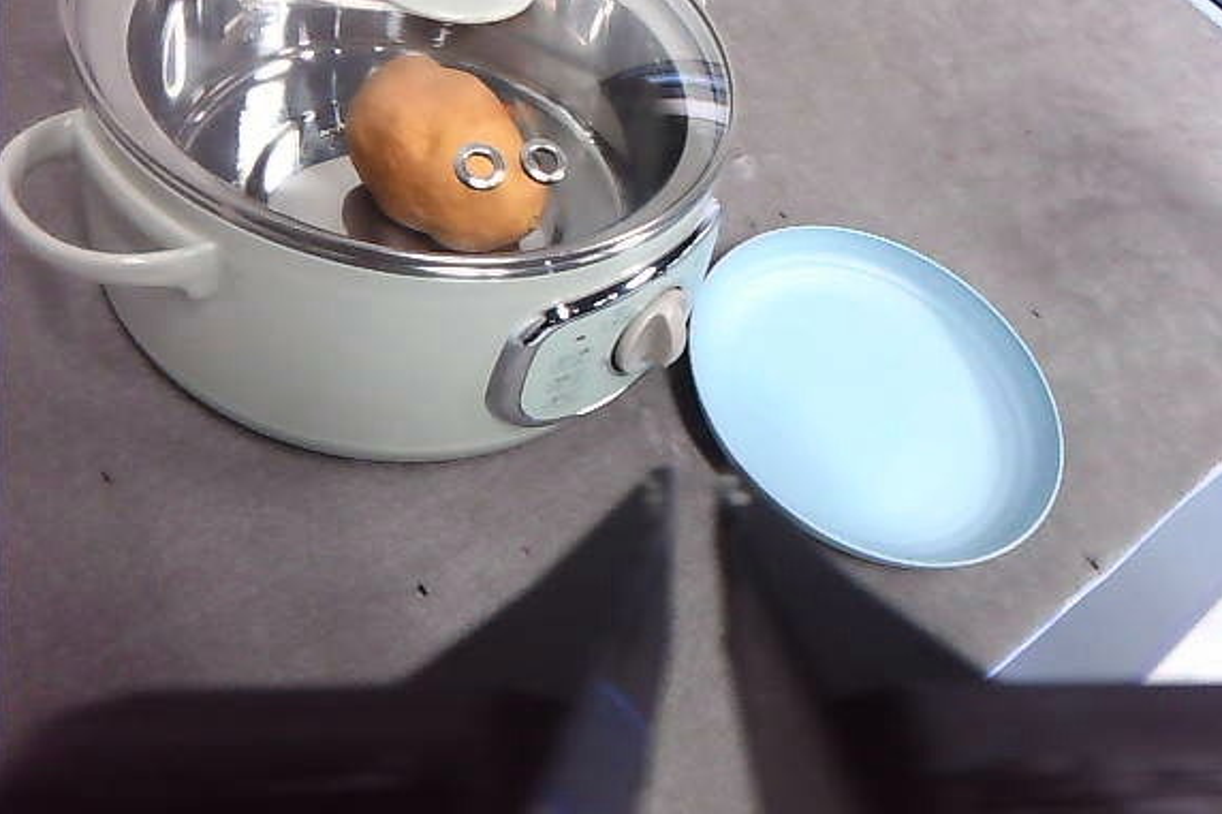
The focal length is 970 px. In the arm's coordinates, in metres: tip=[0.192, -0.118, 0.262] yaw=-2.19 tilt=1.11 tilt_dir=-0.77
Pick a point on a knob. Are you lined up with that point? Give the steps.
Knob: pixel (652, 338)
Where the gripper would land, going straight down: below the image
Offset right in the image ≈ 0.031 m
Offset up in the image ≈ 0.168 m
Image right, in the arm's axes = (cos(yaw), sin(yaw)) = (cos(-2.19), sin(-2.19)) = (-0.580, -0.814)
Image up, in the arm's axes = (-sin(yaw), cos(yaw)) = (0.814, -0.580)
Move = offset right × image right + offset up × image up = 0.031 × (-0.580, -0.814) + 0.168 × (0.814, -0.580) = (0.119, -0.123) m
Goal = tip + move = (0.192, -0.118) + (0.119, -0.123) = (0.311, -0.241) m
Distance to move = √(0.119² + (-0.123)²) = 0.171 m
Lined up (within 0.02 m)? 0.171 ≥ 0.02, so no
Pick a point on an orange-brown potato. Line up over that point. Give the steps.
Orange-brown potato: pixel (419, 110)
Where the gripper would land, going straight down: below the image
Offset right in the image ≈ -0.070 m
Offset up in the image ≈ 0.240 m
Image right, in the arm's axes = (cos(yaw), sin(yaw)) = (cos(-2.19), sin(-2.19)) = (-0.580, -0.814)
Image up, in the arm's axes = (-sin(yaw), cos(yaw)) = (0.814, -0.580)
Move = offset right × image right + offset up × image up = -0.070 × (-0.580, -0.814) + 0.240 × (0.814, -0.580) = (0.236, -0.082) m
Goal = tip + move = (0.192, -0.118) + (0.236, -0.082) = (0.428, -0.200) m
Distance to move = √(0.236² + (-0.082)²) = 0.250 m
Lined up already (within 0.02 m)? 0.250 ≥ 0.02, so no
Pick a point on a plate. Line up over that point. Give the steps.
Plate: pixel (866, 387)
Where the gripper would land, going straight down: below the image
Offset right in the image ≈ 0.162 m
Offset up in the image ≈ 0.229 m
Image right, in the arm's axes = (cos(yaw), sin(yaw)) = (cos(-2.19), sin(-2.19)) = (-0.580, -0.814)
Image up, in the arm's axes = (-sin(yaw), cos(yaw)) = (0.814, -0.580)
Move = offset right × image right + offset up × image up = 0.162 × (-0.580, -0.814) + 0.229 × (0.814, -0.580) = (0.092, -0.265) m
Goal = tip + move = (0.192, -0.118) + (0.092, -0.265) = (0.284, -0.383) m
Distance to move = √(0.092² + (-0.265)²) = 0.281 m
Lined up already (within 0.02 m)? 0.281 ≥ 0.02, so no
